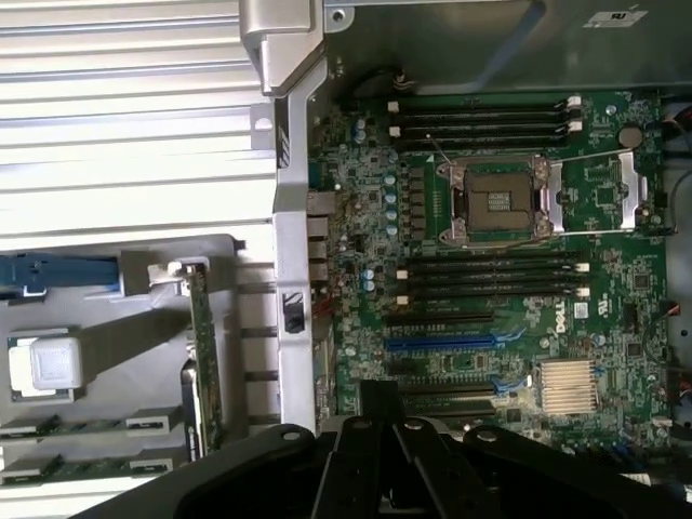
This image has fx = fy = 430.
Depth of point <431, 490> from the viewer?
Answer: Around 0.078 metres
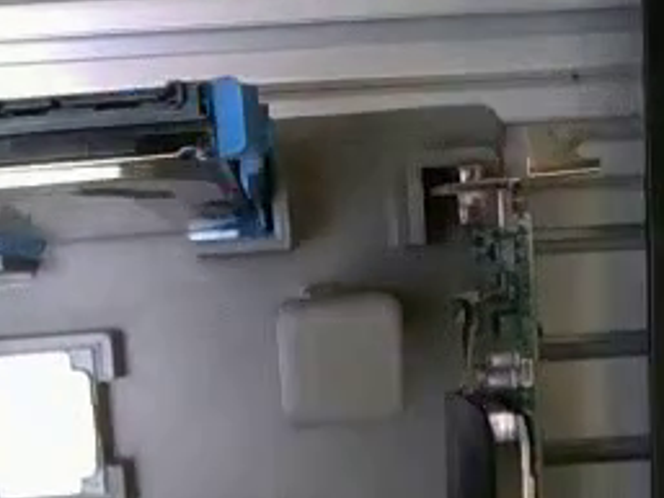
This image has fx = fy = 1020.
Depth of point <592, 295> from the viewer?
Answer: Around 0.379 metres
